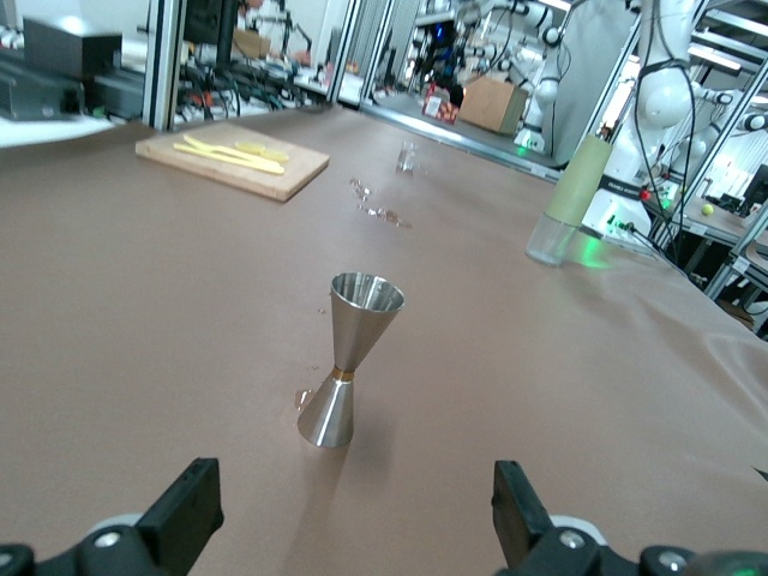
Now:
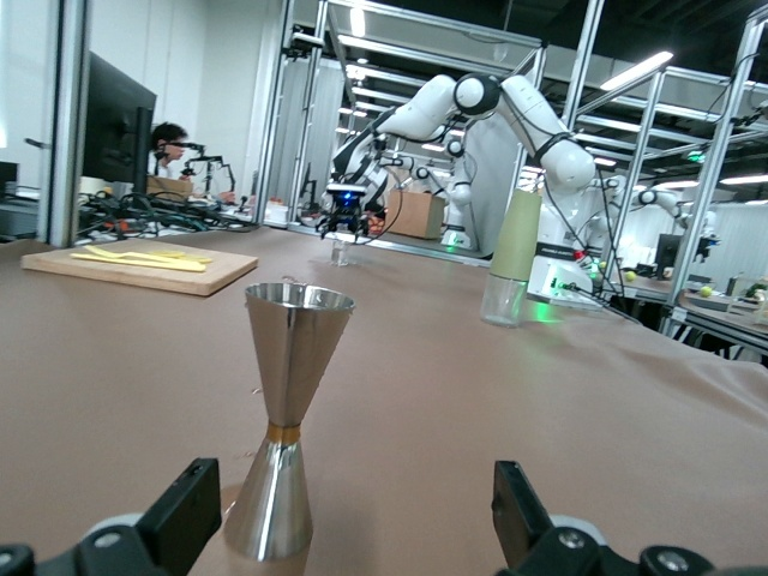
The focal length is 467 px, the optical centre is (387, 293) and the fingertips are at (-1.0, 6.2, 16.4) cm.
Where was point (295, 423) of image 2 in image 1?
[351, 370]
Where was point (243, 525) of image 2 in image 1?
[309, 422]
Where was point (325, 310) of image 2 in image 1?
[385, 308]
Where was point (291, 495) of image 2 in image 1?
[342, 412]
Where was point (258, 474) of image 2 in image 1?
[323, 395]
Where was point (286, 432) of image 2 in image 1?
[345, 375]
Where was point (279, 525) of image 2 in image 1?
[332, 427]
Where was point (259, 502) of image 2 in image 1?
[322, 412]
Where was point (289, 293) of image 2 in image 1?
[360, 283]
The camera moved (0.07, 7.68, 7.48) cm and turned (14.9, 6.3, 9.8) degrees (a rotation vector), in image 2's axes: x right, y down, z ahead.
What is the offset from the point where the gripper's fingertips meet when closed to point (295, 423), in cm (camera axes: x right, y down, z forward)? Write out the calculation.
Same point in image 1: (351, 370)
Lens distortion: small
With the camera's turn undone = (351, 370) rotated by (-14.9, -6.3, -9.8) degrees = (320, 515)
Shift in y = 515 - 423 = 92 px
Pixels from centre = 515 - 293 = 222 px
Depth = (focal length · move down - pixels from centre · move ahead) / shift = (467 · 7.68 - 222 · 7.48) / 92 = (3586.56 - 1660.56) / 92 = 1926 / 92 = 20.9 cm
Right of the camera = (x - centre x) · depth / focal length = (295 - 387) · 20.9 / 467 = -4.1 cm
Down from the camera = (y - centre y) · depth / focal length = (423 - 293) · 20.9 / 467 = 5.8 cm
Offset = (right, down, depth) - fingertips = (-4.1, 5.8, 20.9) - (-1.0, 6.2, 16.4) = (-3.1, -0.4, 4.5) cm
Between the fingers? no
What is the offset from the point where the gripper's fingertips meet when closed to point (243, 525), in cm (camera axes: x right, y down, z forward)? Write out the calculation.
Same point in image 1: (309, 422)
Lens distortion: small
With the camera's turn undone = (309, 422) rotated by (-14.9, -6.3, -9.8) degrees = (280, 590)
Shift in y = 590 - 525 = 65 px
Pixels from centre = 590 - 293 = 297 px
Depth = (focal length · move down - pixels from centre · move ahead) / shift = (467 · 7.68 - 297 · 7.48) / 65 = (3586.56 - 2221.56) / 65 = 1365 / 65 = 21.0 cm
Right of the camera = (x - centre x) · depth / focal length = (243 - 387) · 21.0 / 467 = -6.5 cm
Down from the camera = (y - centre y) · depth / focal length = (525 - 293) · 21.0 / 467 = 10.4 cm
Offset = (right, down, depth) - fingertips = (-6.5, 10.4, 21.0) - (-1.0, 6.2, 16.4) = (-5.5, 4.2, 4.6) cm
Between the fingers? no
